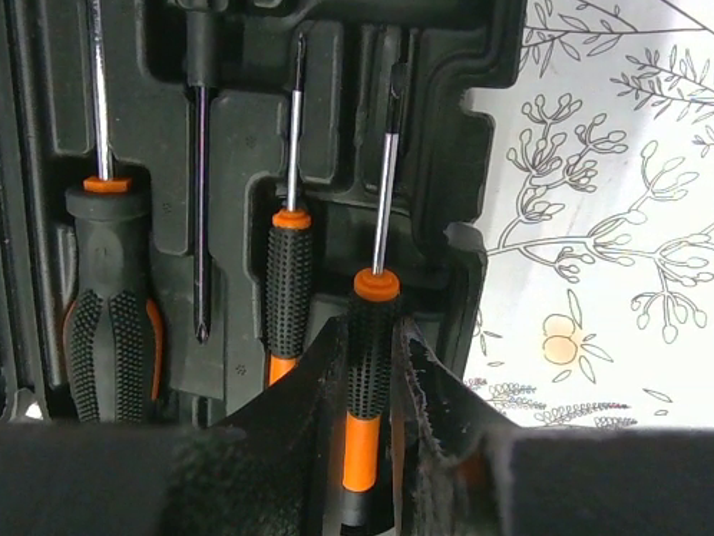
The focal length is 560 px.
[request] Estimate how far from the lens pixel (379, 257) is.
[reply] Estimated at 14.2 cm.
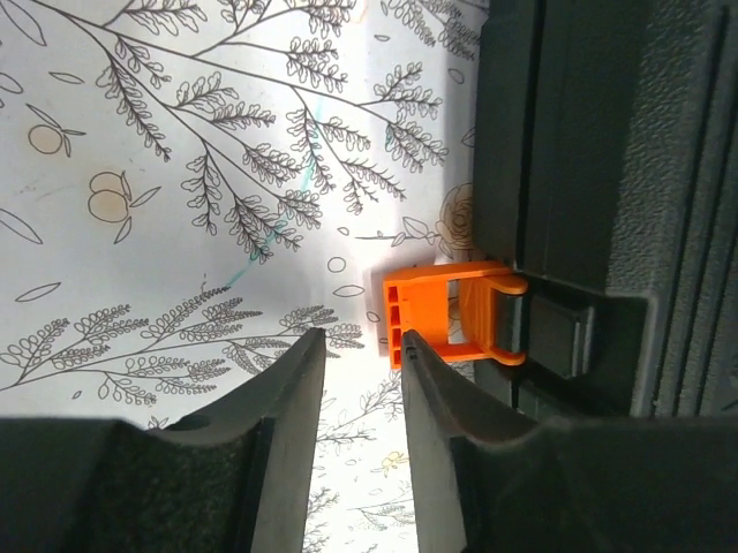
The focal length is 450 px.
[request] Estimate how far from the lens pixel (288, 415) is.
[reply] Estimated at 9.5 cm.
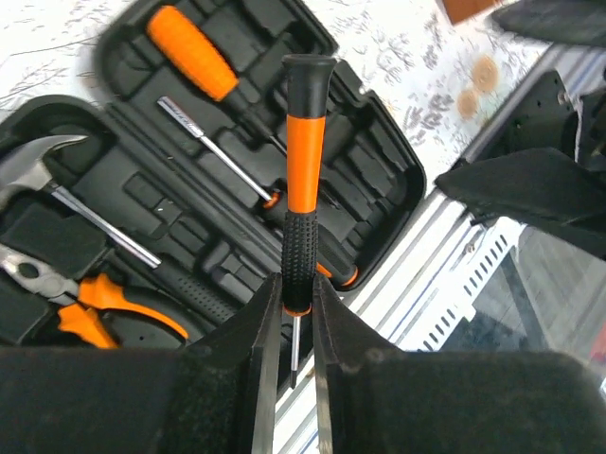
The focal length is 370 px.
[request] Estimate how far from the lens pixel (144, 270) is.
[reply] Estimated at 25.1 cm.
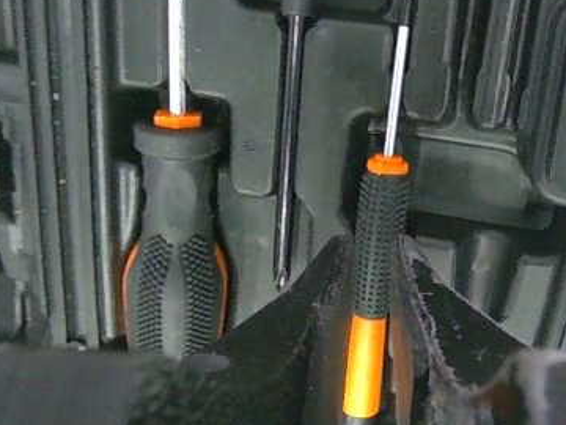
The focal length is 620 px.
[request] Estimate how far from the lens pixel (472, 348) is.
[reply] Estimated at 7.8 cm.
